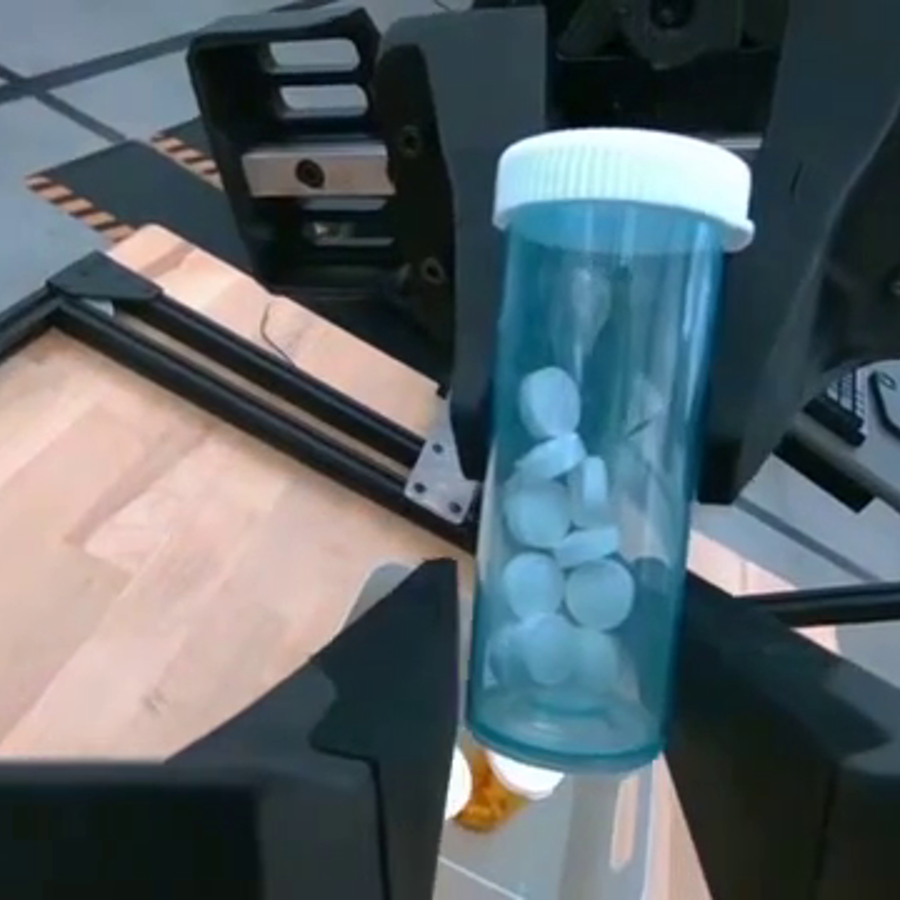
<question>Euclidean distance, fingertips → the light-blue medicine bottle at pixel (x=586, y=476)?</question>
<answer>The straight-line distance between the gripper tips and the light-blue medicine bottle at pixel (x=586, y=476) is 1.3 inches.</answer>
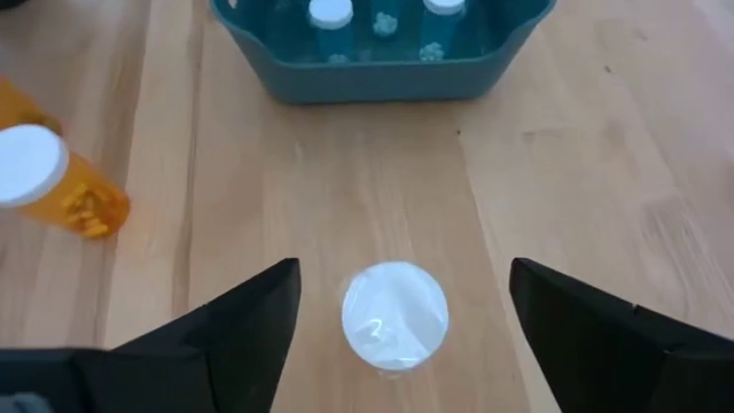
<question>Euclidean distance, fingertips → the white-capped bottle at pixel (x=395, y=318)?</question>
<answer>The straight-line distance between the gripper tips and the white-capped bottle at pixel (x=395, y=318) is 2.0 inches.</answer>
